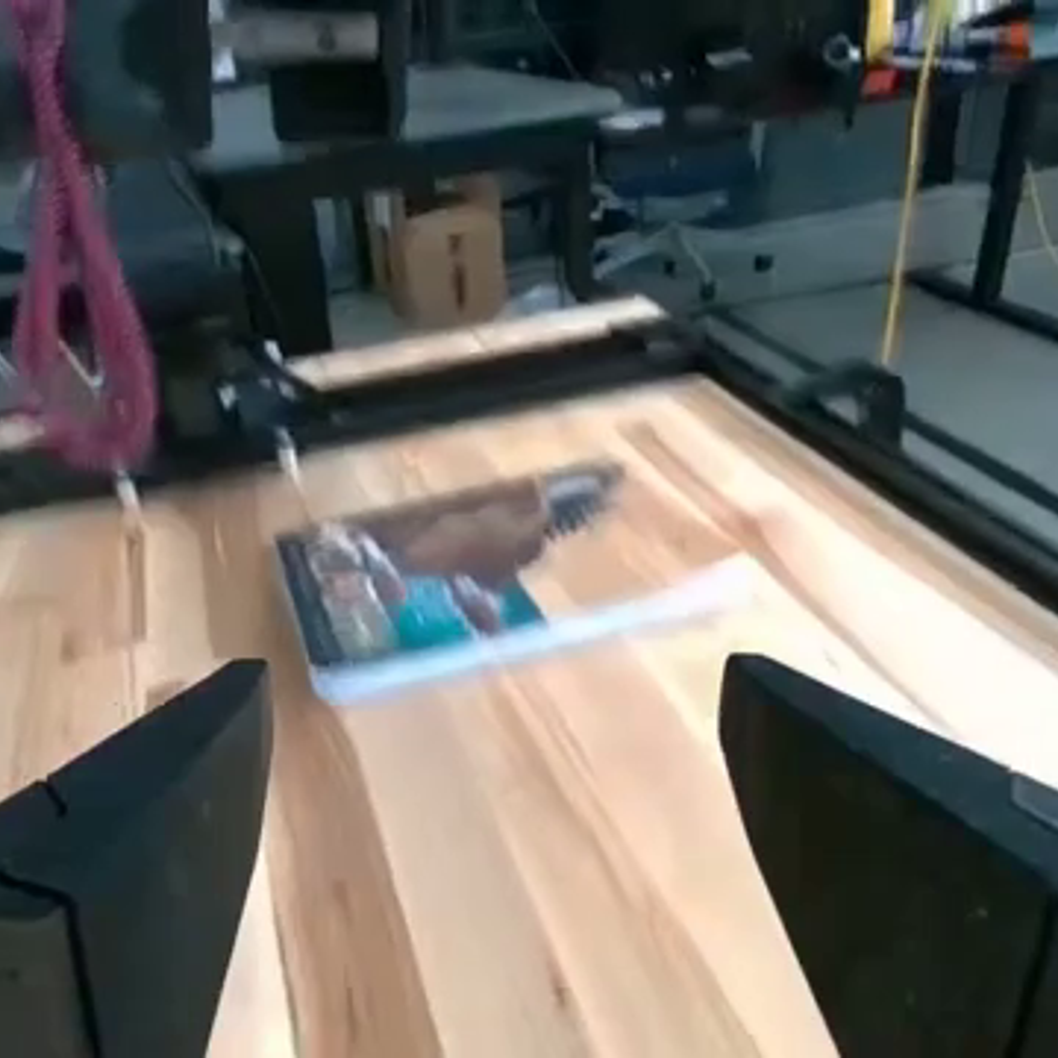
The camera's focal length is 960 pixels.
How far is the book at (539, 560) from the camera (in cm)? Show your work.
Real size ≈ 22.0 cm
Edges: (297, 622), (701, 520)
Size in pixels = √((701 - 297)² + (622 - 520)²) = 417 px
Depth = focal length × real size / size in pixels = 960 × 22.0 / 417 = 50.6 cm
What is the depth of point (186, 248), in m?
0.581
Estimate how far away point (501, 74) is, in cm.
122.7
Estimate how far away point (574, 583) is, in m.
0.470
